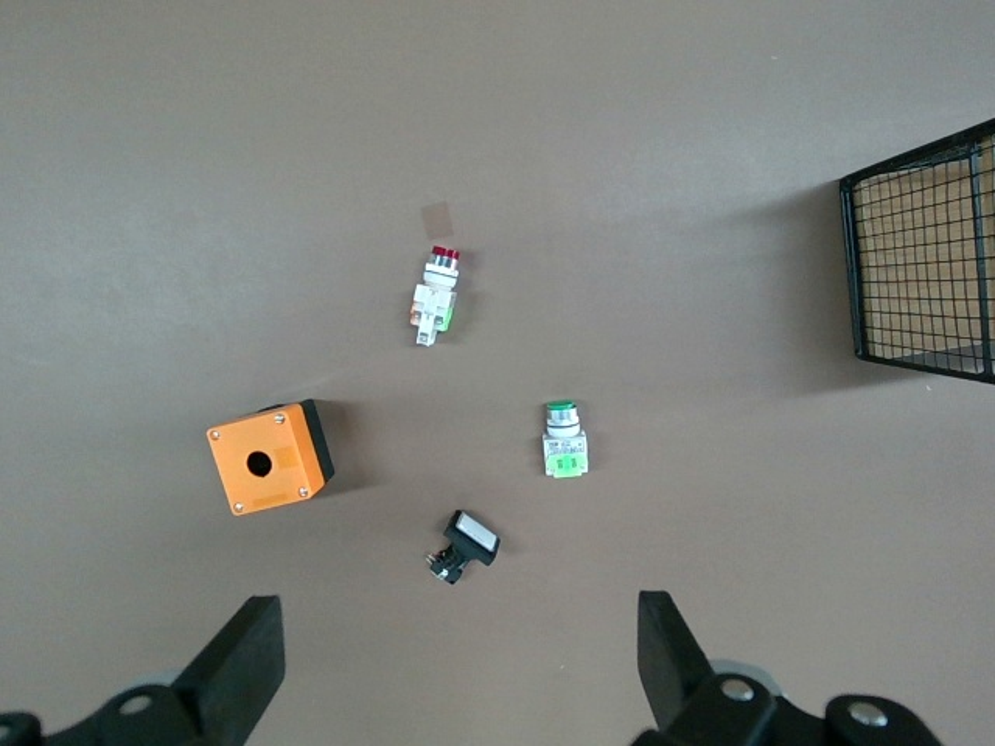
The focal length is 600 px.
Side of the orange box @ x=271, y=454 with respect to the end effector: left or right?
left
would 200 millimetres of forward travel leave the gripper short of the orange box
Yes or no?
Yes
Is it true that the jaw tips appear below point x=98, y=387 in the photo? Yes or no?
Yes
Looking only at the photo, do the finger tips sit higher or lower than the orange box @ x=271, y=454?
Lower
